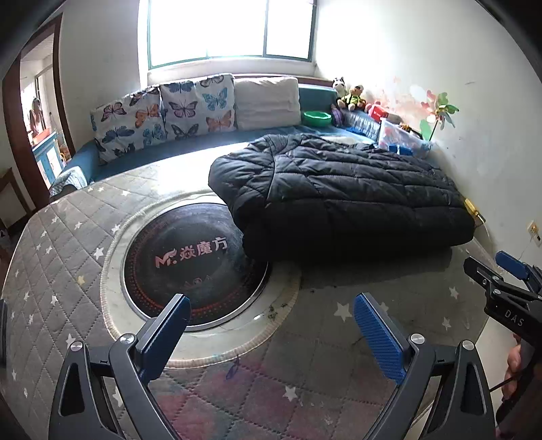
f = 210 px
distance camera to the point at [278, 90]:
1432 mm
range to the point at [194, 309]:
160 mm
coat (x, y):
[339, 193]
blue bench pixel:
[142, 157]
